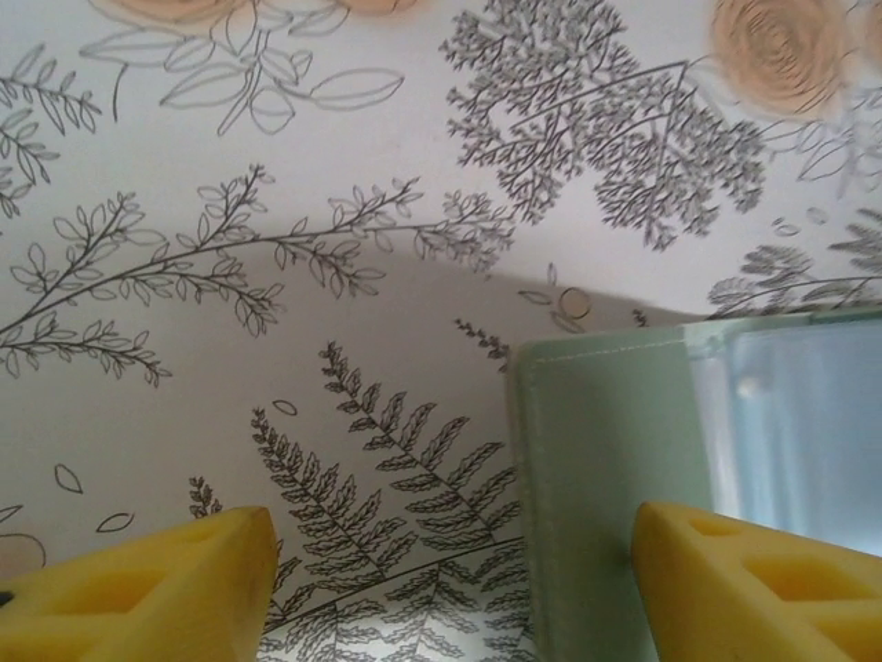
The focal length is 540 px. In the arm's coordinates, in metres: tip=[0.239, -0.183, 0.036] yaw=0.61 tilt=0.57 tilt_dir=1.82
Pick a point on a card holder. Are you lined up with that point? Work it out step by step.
Card holder: at (601, 483)
Spot straight below the gripper: (431, 498)
Error right in the image ~ 0.028 m
Error up in the image ~ 0.006 m
Image right, in the arm's axes = (cos(yaw), sin(yaw)) = (cos(0.61), sin(0.61)) = (0.820, 0.573)
Image up, in the arm's axes = (-sin(yaw), cos(yaw)) = (-0.573, 0.820)
Move = error right * image right + error up * image up = 0.028 * (0.820, 0.573) + 0.006 * (-0.573, 0.820) = (0.020, 0.021) m
Goal = tip + move = (0.239, -0.183) + (0.020, 0.021) = (0.259, -0.162) m
Distance to move = sqrt(0.020**2 + 0.021**2) = 0.029 m
Lined up (within 0.02 m)? 0.029 >= 0.02, so no
